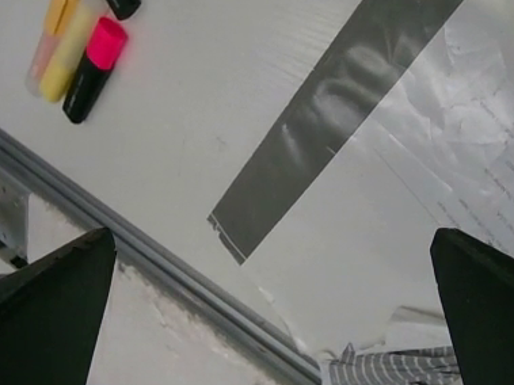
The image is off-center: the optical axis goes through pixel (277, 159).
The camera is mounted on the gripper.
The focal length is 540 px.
the fingertips are the origin. camera axes are x right, y down, z forward. where is the pale yellow tube, in cm? [-18.1, -9.4, 29.5]
